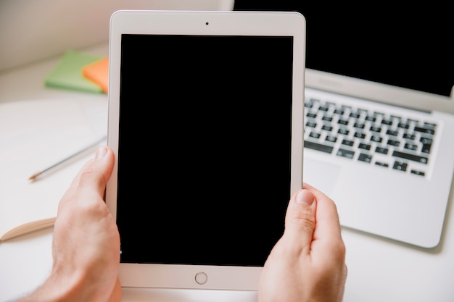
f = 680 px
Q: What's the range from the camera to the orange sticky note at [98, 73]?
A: ~0.916 m
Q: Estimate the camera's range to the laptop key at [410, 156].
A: ~0.810 m
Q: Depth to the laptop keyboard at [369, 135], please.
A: ~0.834 m
